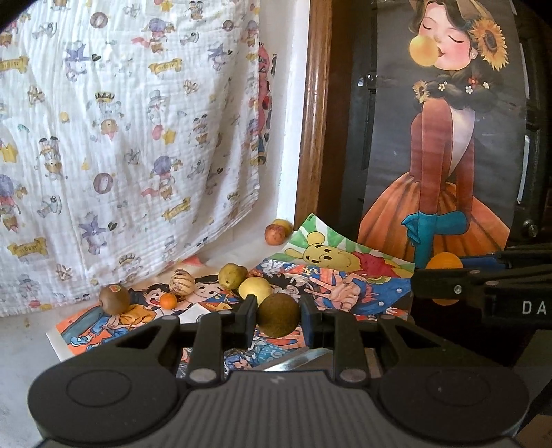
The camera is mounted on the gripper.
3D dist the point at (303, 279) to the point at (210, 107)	43.4 centimetres
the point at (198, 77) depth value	42.6 centimetres
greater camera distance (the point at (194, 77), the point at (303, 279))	the point at (303, 279)
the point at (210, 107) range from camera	46.9 centimetres
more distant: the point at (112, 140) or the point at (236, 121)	the point at (236, 121)
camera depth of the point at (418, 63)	65.7 centimetres
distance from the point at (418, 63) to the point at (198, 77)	76.9 centimetres
